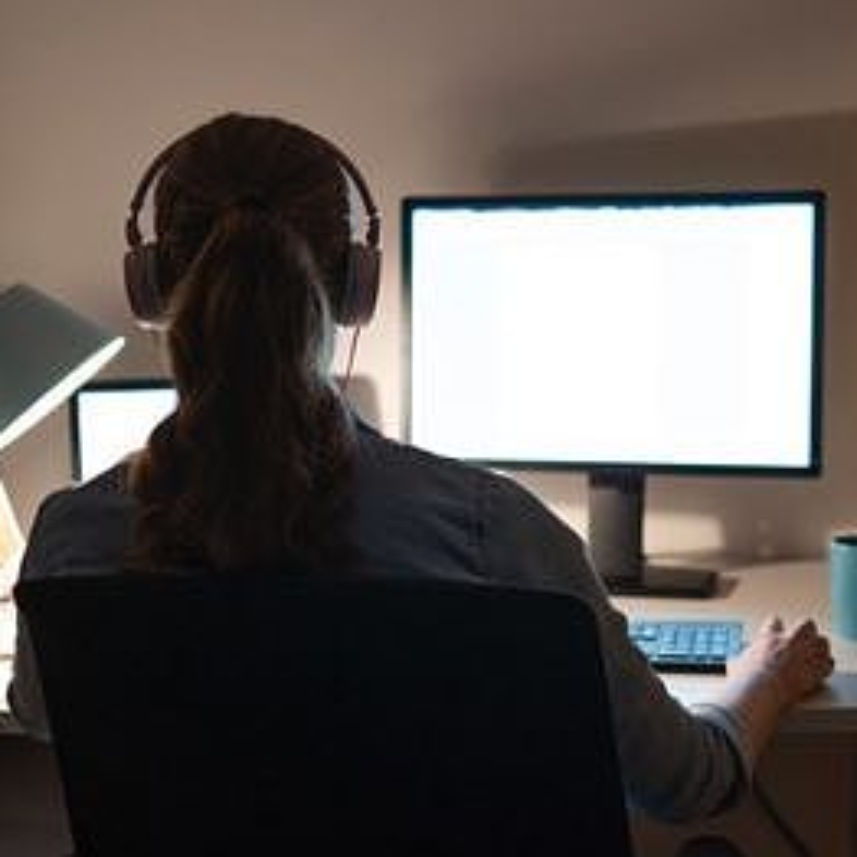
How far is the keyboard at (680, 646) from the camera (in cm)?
195.8
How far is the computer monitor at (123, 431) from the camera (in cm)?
239.6
